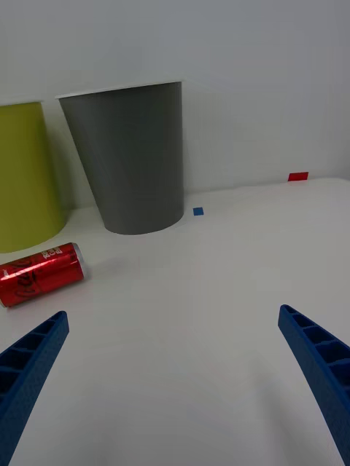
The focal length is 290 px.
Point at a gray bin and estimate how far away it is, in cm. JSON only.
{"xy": [131, 160], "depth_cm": 42.8}
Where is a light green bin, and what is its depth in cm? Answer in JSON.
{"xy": [25, 178], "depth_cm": 45.5}
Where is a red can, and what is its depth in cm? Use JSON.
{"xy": [39, 274], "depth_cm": 34.7}
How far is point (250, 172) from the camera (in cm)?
64.0
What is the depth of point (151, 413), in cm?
21.8
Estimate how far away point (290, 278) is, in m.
0.34
